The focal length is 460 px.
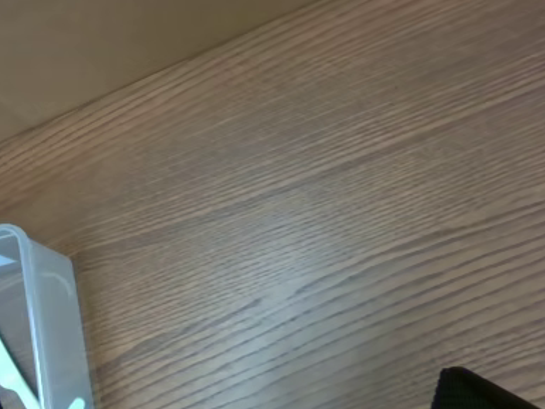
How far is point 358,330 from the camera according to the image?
38.7 cm

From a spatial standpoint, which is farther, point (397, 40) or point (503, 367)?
point (397, 40)

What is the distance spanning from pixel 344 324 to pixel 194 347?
0.426ft

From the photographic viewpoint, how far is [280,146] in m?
0.438

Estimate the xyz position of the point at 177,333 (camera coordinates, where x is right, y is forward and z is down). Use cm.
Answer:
(-8.5, 40.0, 11.5)

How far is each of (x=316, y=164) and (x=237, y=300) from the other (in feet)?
0.467

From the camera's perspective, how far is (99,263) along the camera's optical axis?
0.424 meters

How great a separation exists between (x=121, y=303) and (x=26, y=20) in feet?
0.838

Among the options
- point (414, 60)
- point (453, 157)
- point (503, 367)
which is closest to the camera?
point (503, 367)

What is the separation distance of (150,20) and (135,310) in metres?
0.265

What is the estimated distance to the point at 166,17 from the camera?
0.411m

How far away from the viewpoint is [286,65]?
0.460 m

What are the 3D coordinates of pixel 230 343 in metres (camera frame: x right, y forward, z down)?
(-0.037, 0.393, 0.120)

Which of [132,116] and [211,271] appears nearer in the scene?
[211,271]

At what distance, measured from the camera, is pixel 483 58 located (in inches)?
17.35

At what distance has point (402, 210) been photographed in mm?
411

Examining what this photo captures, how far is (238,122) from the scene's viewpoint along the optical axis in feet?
1.473

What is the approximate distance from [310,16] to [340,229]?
22.0 centimetres

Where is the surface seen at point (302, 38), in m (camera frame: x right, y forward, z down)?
(0.027, 0.467, -0.163)

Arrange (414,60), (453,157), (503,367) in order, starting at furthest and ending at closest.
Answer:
(414,60), (453,157), (503,367)

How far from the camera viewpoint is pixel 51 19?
0.358 metres

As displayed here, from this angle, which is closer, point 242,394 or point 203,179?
point 242,394

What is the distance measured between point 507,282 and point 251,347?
211 millimetres
